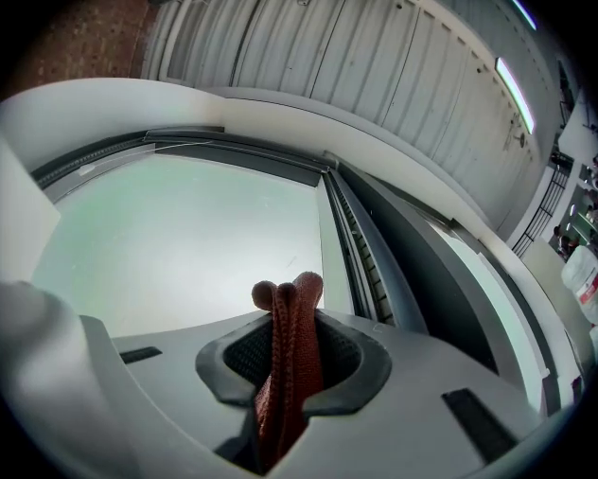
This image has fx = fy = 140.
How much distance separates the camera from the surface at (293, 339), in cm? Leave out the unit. 7.4
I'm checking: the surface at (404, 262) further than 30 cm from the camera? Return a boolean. false
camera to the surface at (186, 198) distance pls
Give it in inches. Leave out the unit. 9.9
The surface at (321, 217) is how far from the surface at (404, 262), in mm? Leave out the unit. 210
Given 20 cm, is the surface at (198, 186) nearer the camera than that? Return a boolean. false
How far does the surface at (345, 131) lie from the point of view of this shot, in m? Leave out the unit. 0.951
